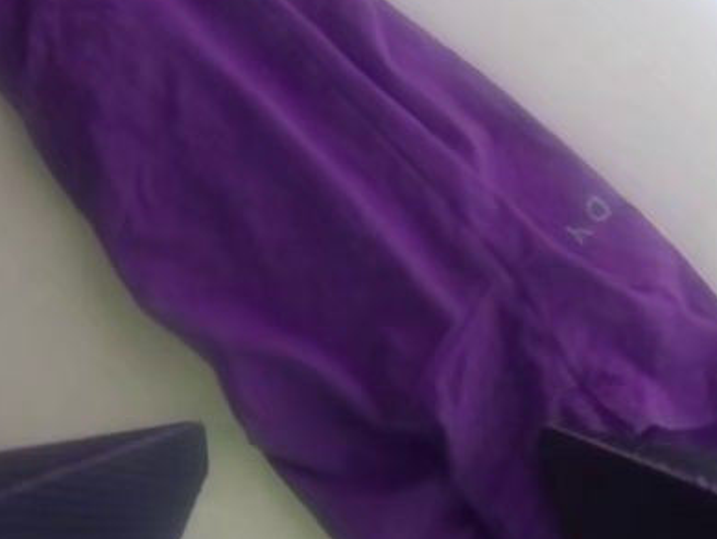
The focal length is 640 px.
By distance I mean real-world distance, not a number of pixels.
Query: Point (225,307) and point (358,117): distance?
Result: About 8.2 cm.
Query: the depth at point (362,264)?
Result: 19.9 cm or so.
Query: Judging from the image, how far is point (362,264) from point (375,71)?
Result: Estimated: 8.7 cm.
Query: Could you work out the distance between point (446,56) and point (404,384)?
Result: 15.6 cm or so.
